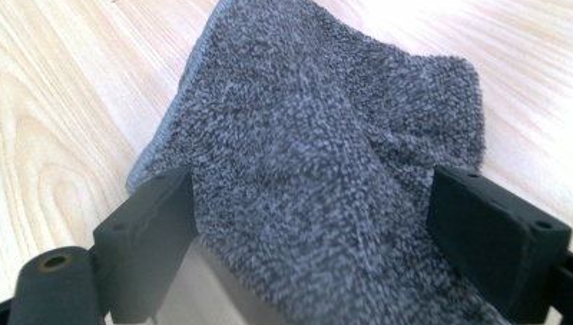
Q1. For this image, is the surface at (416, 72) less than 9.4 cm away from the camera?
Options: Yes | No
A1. No

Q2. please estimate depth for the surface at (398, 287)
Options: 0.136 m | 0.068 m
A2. 0.068 m

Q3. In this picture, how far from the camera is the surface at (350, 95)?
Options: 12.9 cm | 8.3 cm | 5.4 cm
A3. 12.9 cm

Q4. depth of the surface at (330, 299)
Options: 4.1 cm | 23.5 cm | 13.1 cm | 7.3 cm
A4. 7.3 cm

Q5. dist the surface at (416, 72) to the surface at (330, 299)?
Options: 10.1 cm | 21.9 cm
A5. 10.1 cm

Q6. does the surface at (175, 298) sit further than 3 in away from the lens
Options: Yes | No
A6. Yes

